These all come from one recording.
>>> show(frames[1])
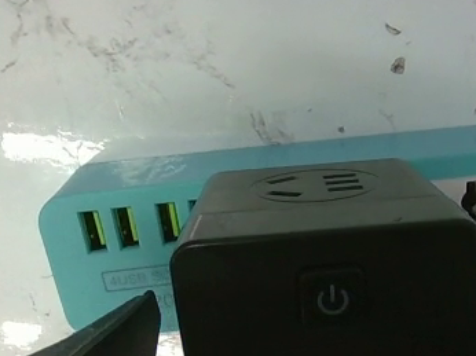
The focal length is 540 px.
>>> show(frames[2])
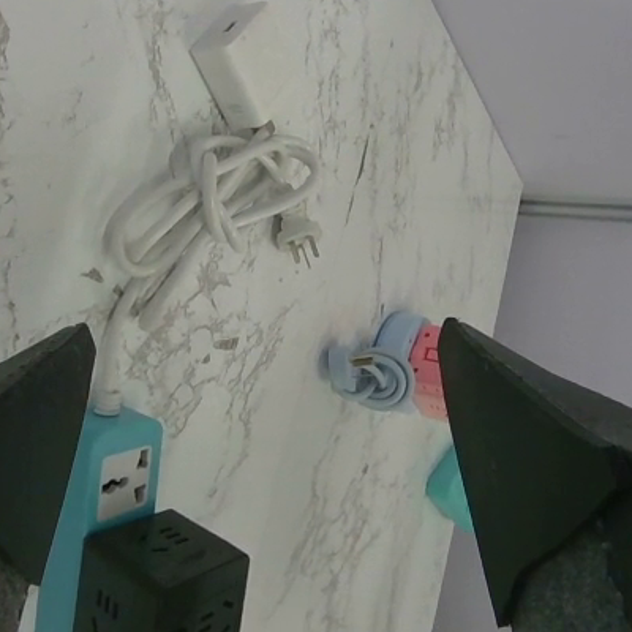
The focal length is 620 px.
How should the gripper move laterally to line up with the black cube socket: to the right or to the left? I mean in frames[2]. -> left
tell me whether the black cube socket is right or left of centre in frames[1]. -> right
